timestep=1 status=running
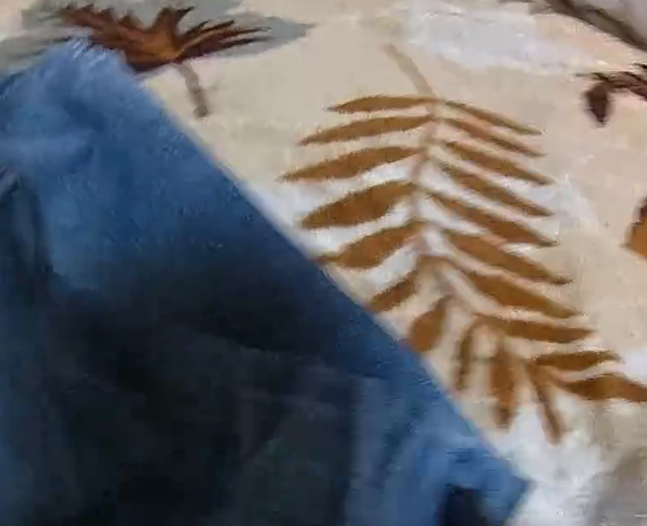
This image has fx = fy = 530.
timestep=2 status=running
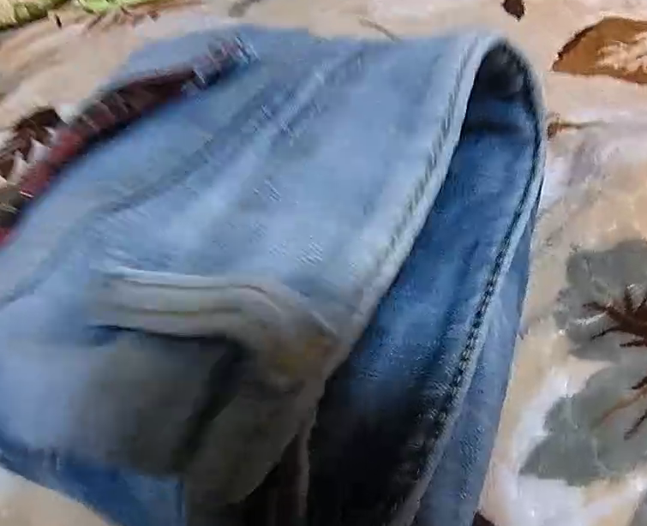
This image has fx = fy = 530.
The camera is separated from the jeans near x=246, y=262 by 10.0 centimetres.
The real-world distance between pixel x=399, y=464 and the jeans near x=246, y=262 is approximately 5.8 centimetres.
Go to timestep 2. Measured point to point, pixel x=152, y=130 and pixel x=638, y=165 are 17.5 centimetres apart.
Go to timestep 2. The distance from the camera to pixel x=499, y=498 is 13.3 centimetres.
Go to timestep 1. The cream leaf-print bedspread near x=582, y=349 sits 16.2 centimetres from the camera.
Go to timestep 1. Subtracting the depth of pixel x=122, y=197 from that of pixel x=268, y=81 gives 9.1 centimetres.
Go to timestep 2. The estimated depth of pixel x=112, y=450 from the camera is 8.4 centimetres.
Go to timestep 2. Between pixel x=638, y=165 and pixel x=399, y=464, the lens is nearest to pixel x=399, y=464.
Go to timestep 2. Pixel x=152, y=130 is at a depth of 15.6 centimetres.
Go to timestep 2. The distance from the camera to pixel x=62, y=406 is 8.8 centimetres.
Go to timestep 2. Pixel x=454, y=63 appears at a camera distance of 13.1 centimetres.
